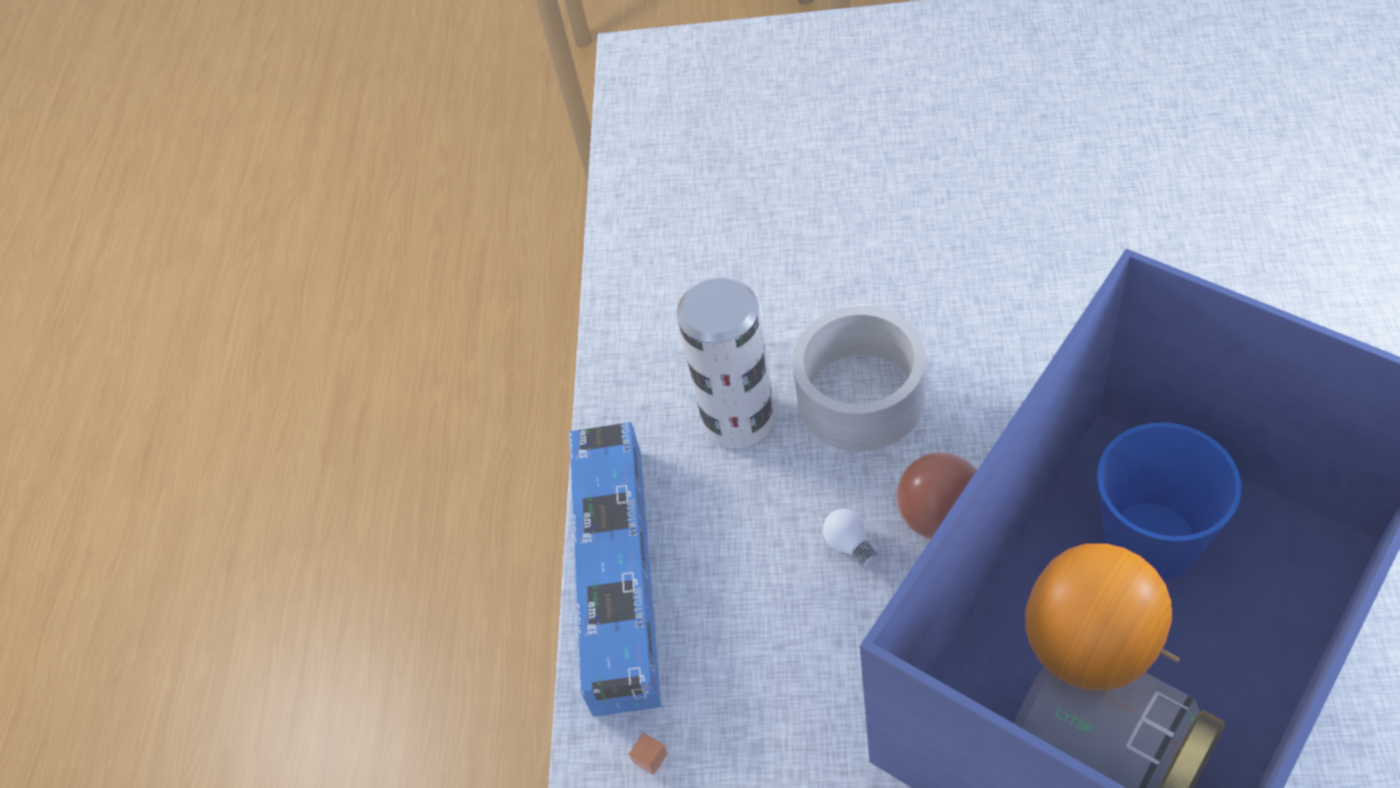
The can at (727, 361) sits 0.878 meters from the camera.
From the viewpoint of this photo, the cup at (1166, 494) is 0.884 meters away.
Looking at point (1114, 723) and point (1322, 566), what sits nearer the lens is point (1114, 723).
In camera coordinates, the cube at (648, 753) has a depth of 0.833 meters.
